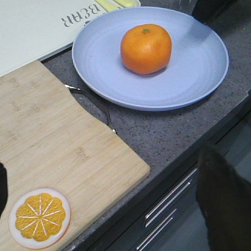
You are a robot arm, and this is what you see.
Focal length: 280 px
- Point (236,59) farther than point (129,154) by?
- 0.126 m
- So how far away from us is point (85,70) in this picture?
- 0.401 m
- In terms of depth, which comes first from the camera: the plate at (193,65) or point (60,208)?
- point (60,208)
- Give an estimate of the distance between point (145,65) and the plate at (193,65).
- 0.089 m
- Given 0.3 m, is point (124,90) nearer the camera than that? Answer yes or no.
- no
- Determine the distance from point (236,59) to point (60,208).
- 0.342 m
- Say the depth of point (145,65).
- 0.376 m
